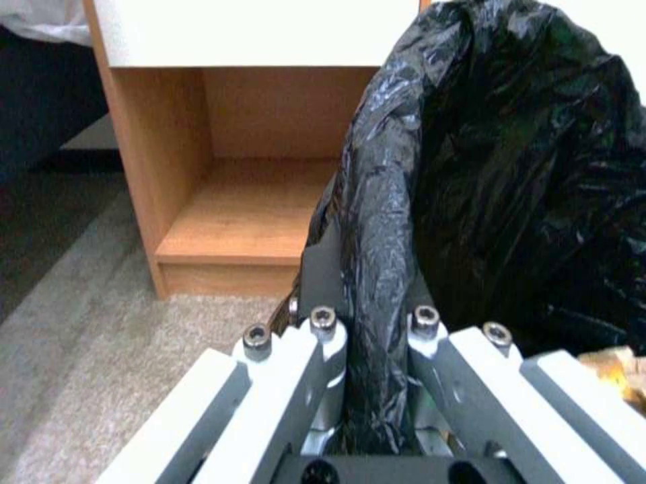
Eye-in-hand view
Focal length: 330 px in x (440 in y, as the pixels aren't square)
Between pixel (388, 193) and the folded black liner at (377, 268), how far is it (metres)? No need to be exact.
0.02 metres
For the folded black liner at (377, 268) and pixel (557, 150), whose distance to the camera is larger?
pixel (557, 150)
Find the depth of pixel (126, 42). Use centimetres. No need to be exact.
38 centimetres
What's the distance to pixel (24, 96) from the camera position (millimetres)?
409 millimetres
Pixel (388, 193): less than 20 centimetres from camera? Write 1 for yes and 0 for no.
1
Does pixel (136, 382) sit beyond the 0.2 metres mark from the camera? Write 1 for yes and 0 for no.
1
